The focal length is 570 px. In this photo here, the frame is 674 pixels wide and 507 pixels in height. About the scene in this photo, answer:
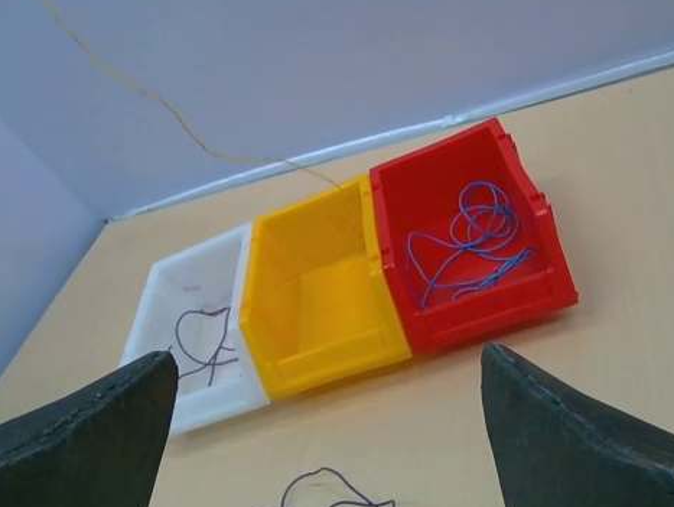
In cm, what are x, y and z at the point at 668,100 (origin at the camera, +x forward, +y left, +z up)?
(52.6, -30.6, 14.1)

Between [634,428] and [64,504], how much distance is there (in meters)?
0.09

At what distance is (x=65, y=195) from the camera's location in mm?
917

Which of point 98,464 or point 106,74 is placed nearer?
point 98,464

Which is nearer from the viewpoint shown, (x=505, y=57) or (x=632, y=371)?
(x=632, y=371)

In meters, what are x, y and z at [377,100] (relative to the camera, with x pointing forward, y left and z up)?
(0.700, -0.049, 0.184)

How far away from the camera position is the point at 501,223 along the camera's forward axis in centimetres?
50.0

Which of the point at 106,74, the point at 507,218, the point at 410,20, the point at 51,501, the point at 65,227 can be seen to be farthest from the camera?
the point at 65,227

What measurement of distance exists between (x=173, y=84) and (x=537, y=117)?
45.4 cm

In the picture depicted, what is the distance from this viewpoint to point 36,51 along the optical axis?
0.76m

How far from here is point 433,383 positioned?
1.366 feet

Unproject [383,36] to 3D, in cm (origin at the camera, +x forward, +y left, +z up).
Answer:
(64.2, -5.1, 23.8)

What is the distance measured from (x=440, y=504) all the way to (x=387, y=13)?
0.50 metres

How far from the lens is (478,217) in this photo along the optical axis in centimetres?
51.5

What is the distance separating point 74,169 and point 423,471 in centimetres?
77.3

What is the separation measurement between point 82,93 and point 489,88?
0.54 metres

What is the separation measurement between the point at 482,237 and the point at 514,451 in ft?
1.28

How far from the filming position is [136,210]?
935mm

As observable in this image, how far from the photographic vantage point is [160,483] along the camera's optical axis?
46.7 cm

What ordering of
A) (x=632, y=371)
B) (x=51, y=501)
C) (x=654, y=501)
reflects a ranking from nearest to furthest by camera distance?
(x=654, y=501) < (x=51, y=501) < (x=632, y=371)

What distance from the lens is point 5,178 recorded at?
834mm

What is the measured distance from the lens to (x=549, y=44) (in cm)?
60.4

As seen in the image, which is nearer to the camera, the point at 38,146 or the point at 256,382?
the point at 256,382
